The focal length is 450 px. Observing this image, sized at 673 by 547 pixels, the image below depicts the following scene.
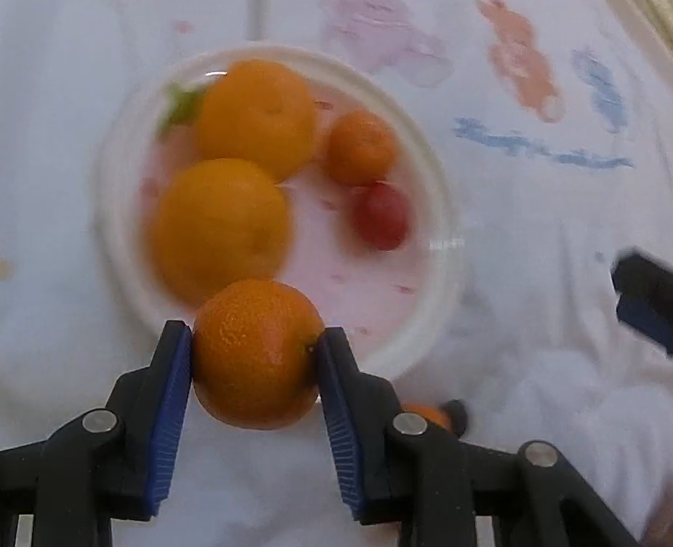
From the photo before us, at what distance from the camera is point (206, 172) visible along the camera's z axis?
0.557ft

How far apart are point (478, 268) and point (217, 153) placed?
0.604ft

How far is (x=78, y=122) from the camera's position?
0.585 feet

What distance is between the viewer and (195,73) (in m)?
0.21

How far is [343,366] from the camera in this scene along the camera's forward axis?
0.333ft

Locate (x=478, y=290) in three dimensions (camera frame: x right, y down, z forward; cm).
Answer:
(9.4, 1.2, 28.4)

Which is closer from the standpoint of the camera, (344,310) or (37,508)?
(37,508)

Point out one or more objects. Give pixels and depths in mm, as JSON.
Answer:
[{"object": "red tomato", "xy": [383, 214], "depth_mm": 241}, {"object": "small orange", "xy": [256, 352], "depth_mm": 113}, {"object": "white plate", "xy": [425, 334], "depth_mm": 234}]

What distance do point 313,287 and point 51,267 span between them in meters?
0.13

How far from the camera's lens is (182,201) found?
6.50 inches

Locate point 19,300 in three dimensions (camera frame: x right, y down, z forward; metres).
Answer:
(-0.125, 0.014, 0.147)

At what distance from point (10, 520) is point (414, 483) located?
2.95 inches

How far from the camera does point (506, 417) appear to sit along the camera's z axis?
27.4 cm

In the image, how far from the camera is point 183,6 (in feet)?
0.73

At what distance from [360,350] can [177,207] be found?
4.60 inches

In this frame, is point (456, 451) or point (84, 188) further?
point (84, 188)

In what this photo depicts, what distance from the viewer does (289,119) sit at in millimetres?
196

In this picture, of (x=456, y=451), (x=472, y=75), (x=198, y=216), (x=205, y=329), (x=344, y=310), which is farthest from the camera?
(x=472, y=75)
